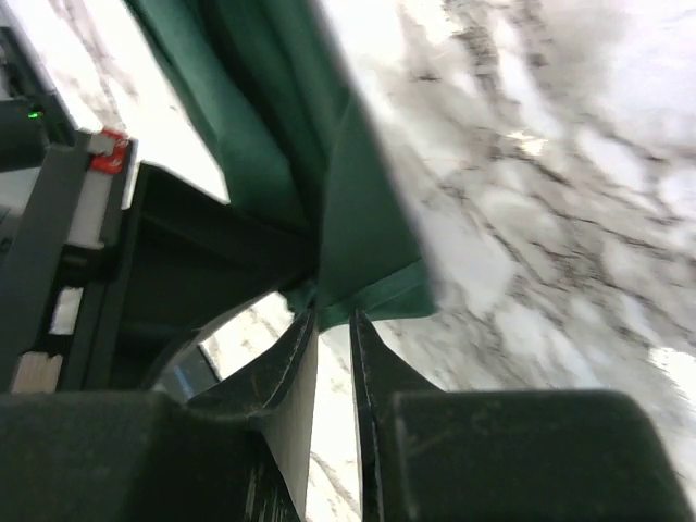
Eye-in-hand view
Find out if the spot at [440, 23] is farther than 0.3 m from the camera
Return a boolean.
false
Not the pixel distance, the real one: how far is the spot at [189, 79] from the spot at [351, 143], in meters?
0.074 m
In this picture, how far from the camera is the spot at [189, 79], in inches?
6.9 in
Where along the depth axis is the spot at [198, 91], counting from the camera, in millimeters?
176 mm
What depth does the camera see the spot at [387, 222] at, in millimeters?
165 mm
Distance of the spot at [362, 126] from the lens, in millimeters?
166 mm
